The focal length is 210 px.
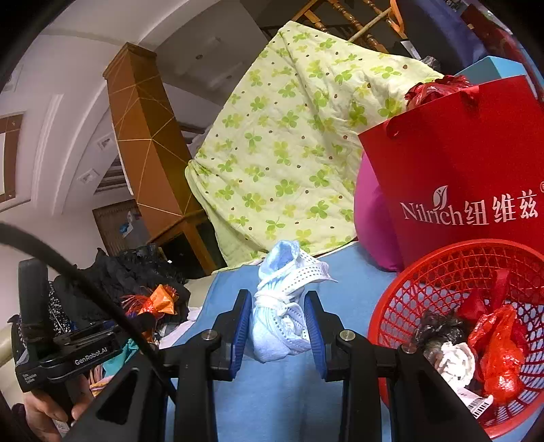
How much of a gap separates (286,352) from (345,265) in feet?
1.950

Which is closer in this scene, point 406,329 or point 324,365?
point 324,365

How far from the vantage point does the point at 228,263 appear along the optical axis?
1382mm

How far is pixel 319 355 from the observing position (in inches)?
3.01

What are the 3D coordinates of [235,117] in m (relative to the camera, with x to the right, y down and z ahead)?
(-0.256, -0.781, 1.151)

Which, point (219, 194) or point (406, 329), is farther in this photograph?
point (219, 194)

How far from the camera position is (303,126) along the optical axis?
103.0 cm

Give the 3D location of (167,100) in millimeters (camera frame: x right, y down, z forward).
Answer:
(-939, -1210, 1334)

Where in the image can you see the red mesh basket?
(425,279)

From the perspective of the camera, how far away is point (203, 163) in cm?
128.3

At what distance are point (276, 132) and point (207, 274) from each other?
0.963 metres

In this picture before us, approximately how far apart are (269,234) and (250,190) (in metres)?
0.304

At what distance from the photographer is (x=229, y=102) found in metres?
1.141

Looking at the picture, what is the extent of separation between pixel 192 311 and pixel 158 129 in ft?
4.119

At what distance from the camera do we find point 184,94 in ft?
7.909

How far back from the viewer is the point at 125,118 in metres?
1.083

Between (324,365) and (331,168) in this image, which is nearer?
(324,365)

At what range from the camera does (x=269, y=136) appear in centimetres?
110.7
